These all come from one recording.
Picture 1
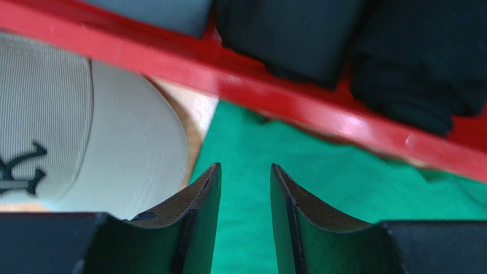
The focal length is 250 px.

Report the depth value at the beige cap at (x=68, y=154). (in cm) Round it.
That's 18 centimetres.
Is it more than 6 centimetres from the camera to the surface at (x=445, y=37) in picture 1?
yes
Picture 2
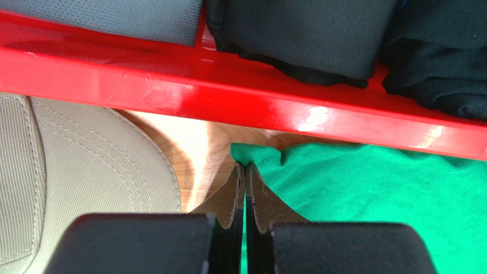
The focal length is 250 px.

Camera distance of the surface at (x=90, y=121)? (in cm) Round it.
15 centimetres, roughly.
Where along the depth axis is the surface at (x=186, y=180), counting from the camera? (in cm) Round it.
Maybe 18 centimetres.
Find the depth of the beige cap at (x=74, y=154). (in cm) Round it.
Estimated at 14 centimetres.
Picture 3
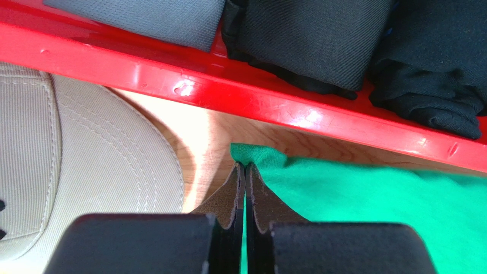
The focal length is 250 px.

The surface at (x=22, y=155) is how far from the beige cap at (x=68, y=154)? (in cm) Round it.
2 centimetres or so.
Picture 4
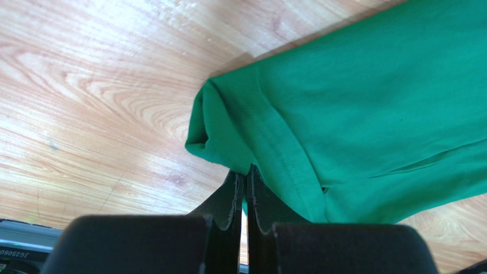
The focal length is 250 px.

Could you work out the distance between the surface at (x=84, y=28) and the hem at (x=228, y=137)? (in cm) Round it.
Looks like 10 centimetres.
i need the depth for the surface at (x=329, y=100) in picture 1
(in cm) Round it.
The surface at (x=329, y=100) in picture 1 sits about 12 centimetres away.
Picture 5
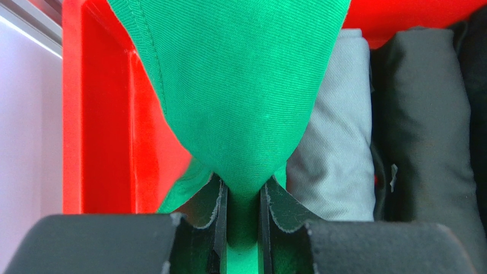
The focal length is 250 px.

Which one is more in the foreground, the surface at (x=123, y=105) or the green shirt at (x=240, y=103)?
The green shirt at (x=240, y=103).
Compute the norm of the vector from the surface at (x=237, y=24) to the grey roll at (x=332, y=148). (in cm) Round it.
16 centimetres
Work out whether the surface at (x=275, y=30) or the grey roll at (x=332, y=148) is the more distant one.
I think the grey roll at (x=332, y=148).
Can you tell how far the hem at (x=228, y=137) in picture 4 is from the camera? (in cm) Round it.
The camera is 15 centimetres from the hem at (x=228, y=137) in picture 4.
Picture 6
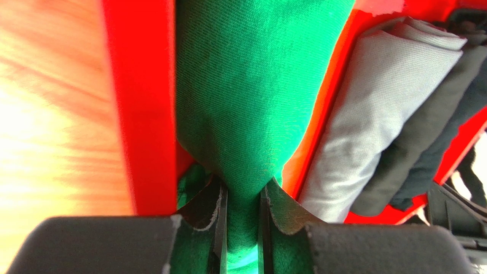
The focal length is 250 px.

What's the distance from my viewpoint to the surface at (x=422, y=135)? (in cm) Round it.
Roughly 25 centimetres from the viewpoint.
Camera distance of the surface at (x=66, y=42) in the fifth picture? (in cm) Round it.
Maybe 18 centimetres.
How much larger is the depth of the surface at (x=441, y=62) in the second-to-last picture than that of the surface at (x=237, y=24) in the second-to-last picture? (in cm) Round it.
Close to 15 centimetres.
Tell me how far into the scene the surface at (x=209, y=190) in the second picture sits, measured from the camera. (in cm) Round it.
The camera is 18 centimetres from the surface at (x=209, y=190) in the second picture.
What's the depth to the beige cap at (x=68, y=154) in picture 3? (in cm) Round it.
It's about 15 centimetres away.
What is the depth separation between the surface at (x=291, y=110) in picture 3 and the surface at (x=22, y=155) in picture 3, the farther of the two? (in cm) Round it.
Depth difference is 4 centimetres.
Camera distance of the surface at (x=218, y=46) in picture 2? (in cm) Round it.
Close to 14 centimetres.
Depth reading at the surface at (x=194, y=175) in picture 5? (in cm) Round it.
It's roughly 24 centimetres from the lens.
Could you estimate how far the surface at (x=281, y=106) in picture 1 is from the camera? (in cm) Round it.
Maybe 12 centimetres.
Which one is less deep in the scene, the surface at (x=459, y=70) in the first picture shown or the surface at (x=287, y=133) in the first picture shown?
Closer: the surface at (x=459, y=70) in the first picture shown
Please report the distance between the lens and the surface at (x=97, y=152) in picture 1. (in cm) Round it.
Approximately 19 centimetres.
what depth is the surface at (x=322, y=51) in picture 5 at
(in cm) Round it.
Around 8 centimetres.
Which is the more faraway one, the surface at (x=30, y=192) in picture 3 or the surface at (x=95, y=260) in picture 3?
The surface at (x=30, y=192) in picture 3 is more distant.
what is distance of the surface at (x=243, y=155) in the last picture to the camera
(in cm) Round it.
10 centimetres from the camera.
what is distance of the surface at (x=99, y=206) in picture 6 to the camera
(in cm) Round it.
Somewhere near 16 centimetres.
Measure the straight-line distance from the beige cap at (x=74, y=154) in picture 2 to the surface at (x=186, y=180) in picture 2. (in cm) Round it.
7 centimetres or so.
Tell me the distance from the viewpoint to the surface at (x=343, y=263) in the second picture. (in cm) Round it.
I'd estimate 3 centimetres.
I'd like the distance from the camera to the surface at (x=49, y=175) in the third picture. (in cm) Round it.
15 centimetres.
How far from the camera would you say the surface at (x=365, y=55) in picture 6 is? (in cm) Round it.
Approximately 19 centimetres.
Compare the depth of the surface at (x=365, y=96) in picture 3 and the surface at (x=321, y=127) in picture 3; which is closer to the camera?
The surface at (x=321, y=127) in picture 3 is the nearer one.
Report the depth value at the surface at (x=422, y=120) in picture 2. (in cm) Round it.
It's 9 centimetres away.
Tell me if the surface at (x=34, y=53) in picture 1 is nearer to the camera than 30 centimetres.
yes
